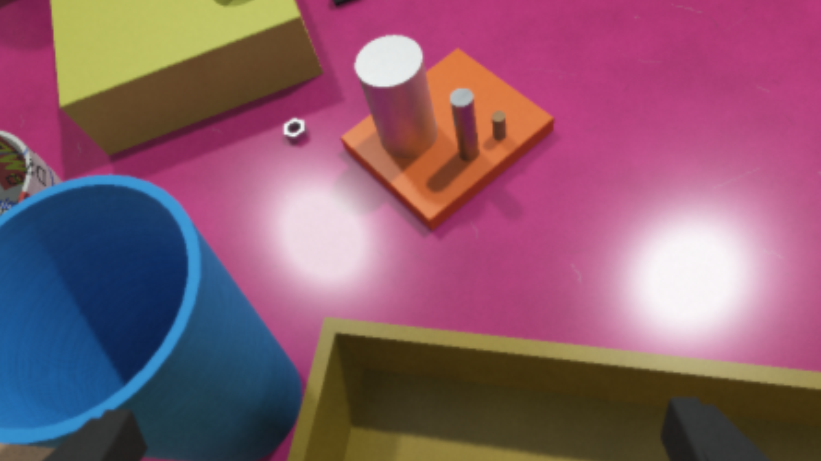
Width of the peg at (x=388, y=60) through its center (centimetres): 2.6
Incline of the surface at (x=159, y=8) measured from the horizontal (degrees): 0
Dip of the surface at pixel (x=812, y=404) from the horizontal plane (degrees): 90
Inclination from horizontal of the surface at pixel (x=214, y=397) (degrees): 84
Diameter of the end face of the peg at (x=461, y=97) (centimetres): 0.9
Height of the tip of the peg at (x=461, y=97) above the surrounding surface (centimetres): 3.5
